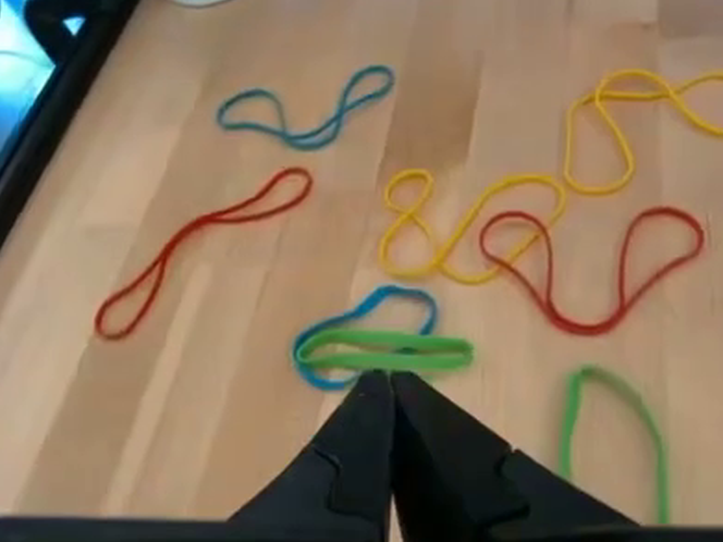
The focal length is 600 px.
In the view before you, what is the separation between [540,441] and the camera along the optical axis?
0.794 ft

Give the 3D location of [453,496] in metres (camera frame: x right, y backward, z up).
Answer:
(0.010, -0.068, -0.026)

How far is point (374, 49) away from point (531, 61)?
0.100 m

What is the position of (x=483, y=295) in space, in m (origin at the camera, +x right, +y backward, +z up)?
(0.056, -0.283, -0.011)

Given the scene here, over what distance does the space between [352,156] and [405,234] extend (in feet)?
0.219

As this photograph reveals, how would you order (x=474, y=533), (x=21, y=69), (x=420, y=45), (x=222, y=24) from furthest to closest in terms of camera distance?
1. (x=21, y=69)
2. (x=222, y=24)
3. (x=420, y=45)
4. (x=474, y=533)

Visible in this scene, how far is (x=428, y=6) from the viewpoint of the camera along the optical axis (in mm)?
409

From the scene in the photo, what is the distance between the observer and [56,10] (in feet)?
1.532

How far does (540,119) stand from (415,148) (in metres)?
0.069

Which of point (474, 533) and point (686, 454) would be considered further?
point (686, 454)

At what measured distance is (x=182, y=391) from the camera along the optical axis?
28.8cm

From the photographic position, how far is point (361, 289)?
29.9 centimetres

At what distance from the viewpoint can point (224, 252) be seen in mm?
331

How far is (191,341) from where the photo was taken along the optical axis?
0.303 metres

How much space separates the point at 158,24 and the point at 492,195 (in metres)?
0.319

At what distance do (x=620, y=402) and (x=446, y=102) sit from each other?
7.70 inches

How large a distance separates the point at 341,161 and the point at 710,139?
0.187 m

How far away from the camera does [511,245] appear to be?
295mm

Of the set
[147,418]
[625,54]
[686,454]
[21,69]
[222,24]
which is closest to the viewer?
[686,454]

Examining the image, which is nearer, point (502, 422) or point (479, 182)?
point (502, 422)

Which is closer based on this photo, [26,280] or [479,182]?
[479,182]

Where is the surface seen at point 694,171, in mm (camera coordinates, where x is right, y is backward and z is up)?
(157, -297, 47)

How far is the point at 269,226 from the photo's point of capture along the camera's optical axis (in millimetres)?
335
